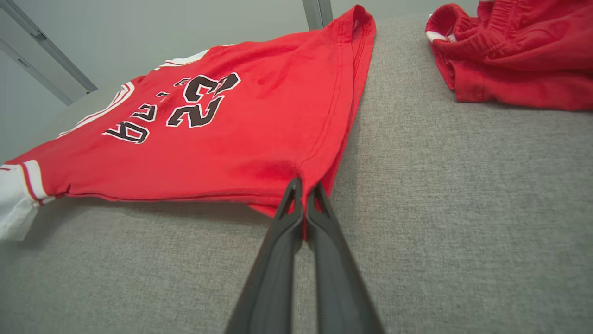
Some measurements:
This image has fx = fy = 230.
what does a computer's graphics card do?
it handles the work of drawing images and video for the screen.
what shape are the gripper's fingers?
they're long and thin, narrowing toward the tips.
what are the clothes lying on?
they're on a plain grey surface that looks like fabric.
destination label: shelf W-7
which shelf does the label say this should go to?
shelf W-7
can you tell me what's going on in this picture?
a dark two-fingered gripper is at the edge of a red sports jersey with dark lettering, with another piece of red clothing lying nearby.
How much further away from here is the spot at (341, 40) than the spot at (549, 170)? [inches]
Depth difference is 4.3 inches.
